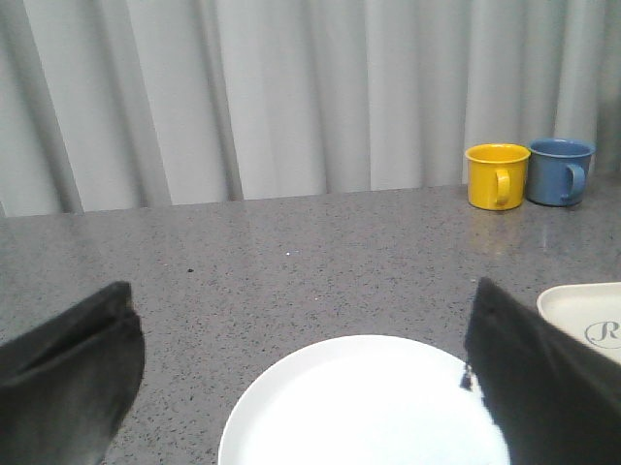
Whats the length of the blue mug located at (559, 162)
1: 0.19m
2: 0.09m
2: 0.09m
